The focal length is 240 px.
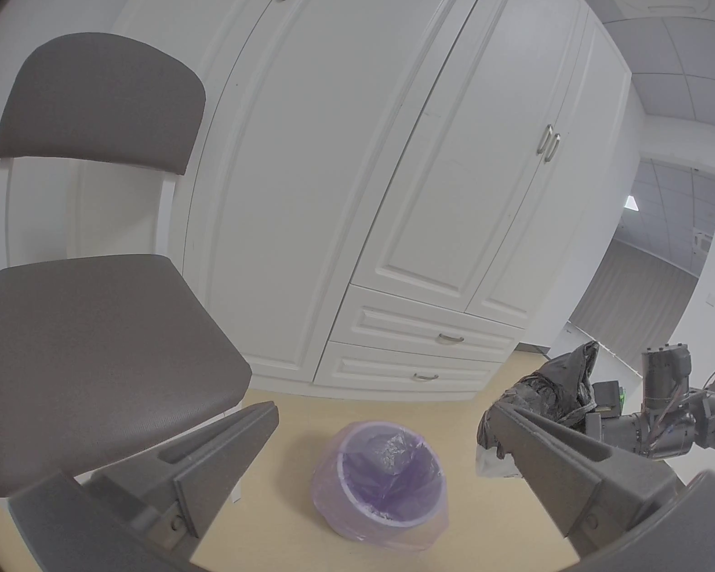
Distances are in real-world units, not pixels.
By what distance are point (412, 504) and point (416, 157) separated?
72.3 centimetres

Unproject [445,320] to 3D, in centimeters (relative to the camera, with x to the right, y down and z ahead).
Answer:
(28.0, 11.0, 71.2)

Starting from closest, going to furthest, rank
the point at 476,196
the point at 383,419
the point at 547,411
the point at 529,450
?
the point at 529,450 → the point at 547,411 → the point at 476,196 → the point at 383,419

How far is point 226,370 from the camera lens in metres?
0.24

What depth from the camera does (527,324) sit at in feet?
2.70

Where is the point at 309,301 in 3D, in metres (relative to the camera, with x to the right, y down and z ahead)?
(-0.123, 0.039, 0.595)

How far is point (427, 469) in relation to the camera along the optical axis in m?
0.41

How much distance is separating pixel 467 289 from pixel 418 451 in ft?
1.56

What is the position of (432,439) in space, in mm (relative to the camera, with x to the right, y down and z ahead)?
(262, 562, 735)

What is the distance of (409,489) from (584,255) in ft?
7.49

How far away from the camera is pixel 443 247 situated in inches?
23.55

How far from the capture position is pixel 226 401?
0.708 feet

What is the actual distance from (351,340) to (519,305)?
0.64 meters

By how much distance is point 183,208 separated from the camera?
439mm

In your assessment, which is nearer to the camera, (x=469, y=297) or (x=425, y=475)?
(x=425, y=475)

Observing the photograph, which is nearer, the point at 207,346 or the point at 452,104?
the point at 207,346

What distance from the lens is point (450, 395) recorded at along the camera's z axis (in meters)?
0.92

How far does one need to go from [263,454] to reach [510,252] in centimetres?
93.3

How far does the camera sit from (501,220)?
592 mm

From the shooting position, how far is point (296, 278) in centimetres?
56.2

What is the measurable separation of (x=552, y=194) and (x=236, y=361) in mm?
922

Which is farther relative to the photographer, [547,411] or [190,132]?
[190,132]

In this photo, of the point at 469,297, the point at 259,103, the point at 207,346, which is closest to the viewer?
the point at 207,346
